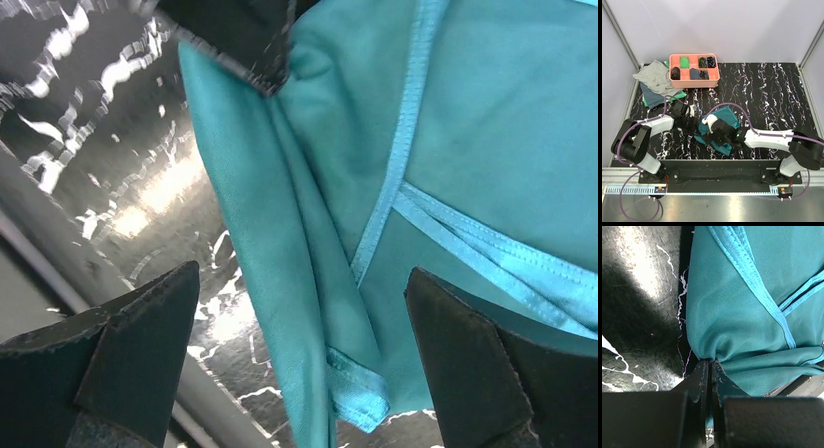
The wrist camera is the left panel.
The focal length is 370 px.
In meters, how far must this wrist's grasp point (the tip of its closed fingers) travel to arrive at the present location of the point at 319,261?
0.031

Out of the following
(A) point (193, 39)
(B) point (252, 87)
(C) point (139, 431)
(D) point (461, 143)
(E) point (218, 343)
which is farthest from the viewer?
(E) point (218, 343)

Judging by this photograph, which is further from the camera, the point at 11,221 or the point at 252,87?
the point at 11,221

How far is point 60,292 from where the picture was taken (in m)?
0.212

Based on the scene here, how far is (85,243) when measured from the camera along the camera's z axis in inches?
8.12

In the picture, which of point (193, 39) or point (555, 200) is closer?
point (193, 39)

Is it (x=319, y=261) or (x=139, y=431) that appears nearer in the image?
(x=139, y=431)

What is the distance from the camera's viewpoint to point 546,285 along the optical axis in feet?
0.637

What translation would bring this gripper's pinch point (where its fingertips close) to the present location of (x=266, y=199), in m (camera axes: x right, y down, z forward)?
(-0.015, -0.033, 0.021)

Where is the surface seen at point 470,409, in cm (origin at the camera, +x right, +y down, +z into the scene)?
(4.3, 4.6, 9.2)

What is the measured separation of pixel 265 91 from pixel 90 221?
0.123 meters

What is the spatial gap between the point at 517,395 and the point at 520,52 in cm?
17.7

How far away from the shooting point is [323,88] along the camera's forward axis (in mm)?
177

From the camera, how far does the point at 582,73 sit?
182mm

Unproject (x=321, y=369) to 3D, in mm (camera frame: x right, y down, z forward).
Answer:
(9, 69, 177)

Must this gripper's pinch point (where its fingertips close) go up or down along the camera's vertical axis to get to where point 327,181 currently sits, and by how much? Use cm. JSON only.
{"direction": "up", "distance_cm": 4.3}

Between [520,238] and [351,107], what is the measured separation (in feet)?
0.372

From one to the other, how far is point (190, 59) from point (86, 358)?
0.416 ft

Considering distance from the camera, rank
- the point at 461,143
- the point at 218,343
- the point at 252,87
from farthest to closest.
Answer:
the point at 218,343 → the point at 461,143 → the point at 252,87

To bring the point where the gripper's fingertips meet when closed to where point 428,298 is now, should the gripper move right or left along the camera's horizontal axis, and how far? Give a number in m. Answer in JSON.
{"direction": "right", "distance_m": 0.044}

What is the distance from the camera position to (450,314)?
10.5cm

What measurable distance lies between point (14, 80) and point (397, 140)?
20.9 centimetres

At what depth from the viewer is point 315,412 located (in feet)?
0.587

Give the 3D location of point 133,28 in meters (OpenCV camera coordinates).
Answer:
(-0.089, -0.105, 0.191)

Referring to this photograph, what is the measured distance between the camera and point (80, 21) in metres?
0.192

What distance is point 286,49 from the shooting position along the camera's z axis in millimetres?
158

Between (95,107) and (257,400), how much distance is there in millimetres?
187
